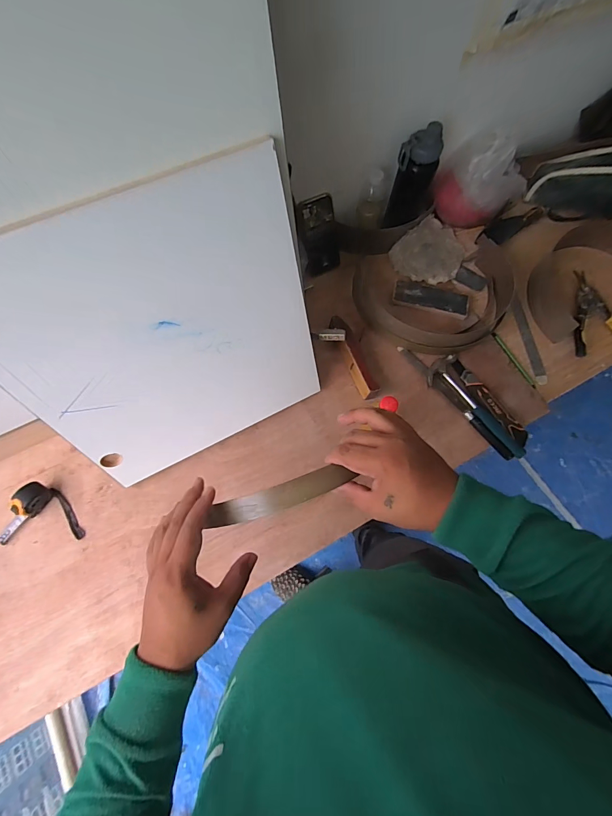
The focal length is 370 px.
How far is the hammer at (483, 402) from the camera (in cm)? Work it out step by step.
Opposite edges: (433, 363), (524, 455)
Actual size parallel to the image plane ≈ 27.7 cm
Size in the image = √((524 − 433)² + (455 − 363)²) = 129 px
Depth = focal length × actual size / size in the image = 370 × 27.7 / 129 = 79.4 cm
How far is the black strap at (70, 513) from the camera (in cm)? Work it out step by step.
Opposite edges: (53, 487), (81, 539)
Actual size parallel to the image plane ≈ 11.6 cm
Size in the image = √((81 − 53)² + (539 − 487)²) = 59 px
Depth = focal length × actual size / size in the image = 370 × 11.6 / 59 = 72.7 cm
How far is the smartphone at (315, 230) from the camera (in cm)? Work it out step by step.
Opposite edges: (311, 198), (323, 274)
Actual size parallel to the image plane ≈ 17.9 cm
Size in the image = √((323 − 311)² + (274 − 198)²) = 77 px
Depth = focal length × actual size / size in the image = 370 × 17.9 / 77 = 86.0 cm
